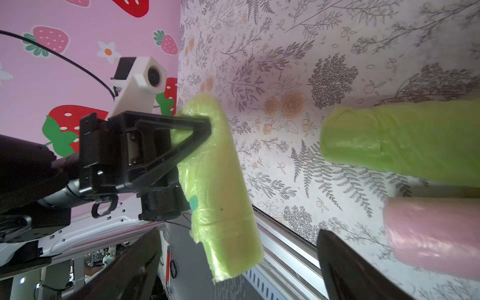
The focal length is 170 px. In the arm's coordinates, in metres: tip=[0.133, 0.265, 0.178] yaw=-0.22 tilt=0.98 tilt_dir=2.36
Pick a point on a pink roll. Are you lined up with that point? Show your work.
Pink roll: pixel (432, 227)
Going straight down, the gripper lands at: (349, 192)
Offset right in the image ≈ 0.067 m
Offset up in the image ≈ -0.006 m
Image right, in the arm's axes = (cos(yaw), sin(yaw)) = (cos(-0.22), sin(-0.22)) = (0.976, -0.218)
Image up, in the arm's axes = (-sin(yaw), cos(yaw)) = (0.218, 0.976)
Move = offset right × image right + offset up × image up = 0.067 × (0.976, -0.218) + (-0.006) × (0.218, 0.976) = (0.064, -0.020) m
New position = tip + move = (0.133, 0.265) + (0.064, -0.020) = (0.197, 0.245) m
Length of the move = √(0.064² + (-0.020)²) = 0.067 m
Lined up (within 0.02 m)? 0.067 ≥ 0.02, so no
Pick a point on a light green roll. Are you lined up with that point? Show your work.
Light green roll: pixel (212, 182)
Going straight down, the gripper lands at: (349, 192)
Offset right in the image ≈ -0.042 m
Offset up in the image ≈ 0.023 m
Image right, in the arm's axes = (cos(yaw), sin(yaw)) = (cos(-0.22), sin(-0.22)) = (0.976, -0.218)
Image up, in the arm's axes = (-sin(yaw), cos(yaw)) = (0.218, 0.976)
Move = offset right × image right + offset up × image up = -0.042 × (0.976, -0.218) + 0.023 × (0.218, 0.976) = (-0.036, 0.032) m
New position = tip + move = (0.133, 0.265) + (-0.036, 0.032) = (0.097, 0.297) m
Length of the move = √((-0.036)² + 0.032²) = 0.048 m
Lined up (within 0.02 m)? 0.048 ≥ 0.02, so no
